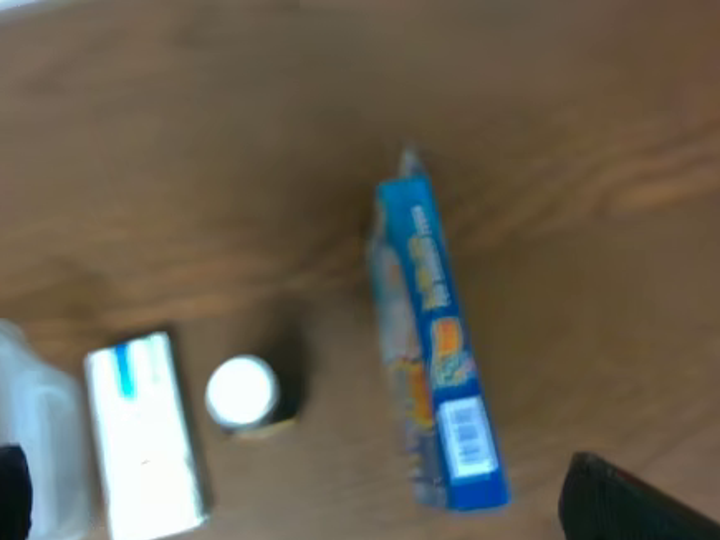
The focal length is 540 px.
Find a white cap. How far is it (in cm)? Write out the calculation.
Position in the image: (242, 386)
Endpoints: (241, 356), (241, 428)
Span in the image = 428 - 356 = 72 px
Physical span: about 3.4 cm
Distance from the camera = focal length * physical span / span in the image = 540 * 3.4 / 72 = 25.5 cm
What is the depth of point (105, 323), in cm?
39.0
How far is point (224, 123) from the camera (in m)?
0.44
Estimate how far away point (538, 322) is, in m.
0.37
